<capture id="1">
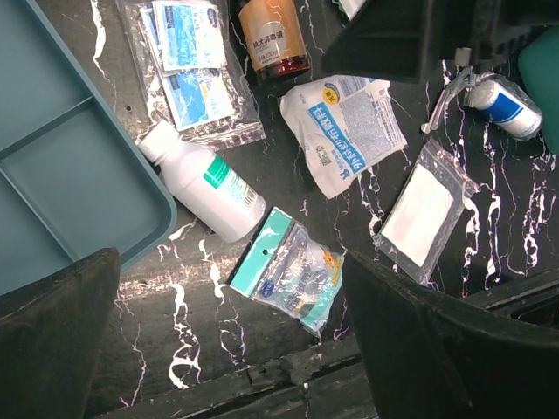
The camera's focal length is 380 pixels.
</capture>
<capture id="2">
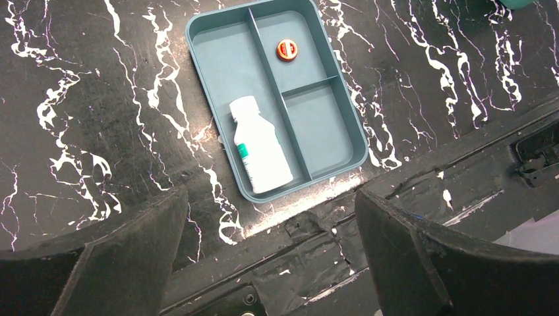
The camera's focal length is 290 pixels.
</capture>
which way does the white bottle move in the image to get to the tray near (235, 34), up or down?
up

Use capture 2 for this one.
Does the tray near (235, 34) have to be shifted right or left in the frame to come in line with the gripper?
right

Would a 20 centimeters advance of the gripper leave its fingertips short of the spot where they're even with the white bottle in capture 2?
no

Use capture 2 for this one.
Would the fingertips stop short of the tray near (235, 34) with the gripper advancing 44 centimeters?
no

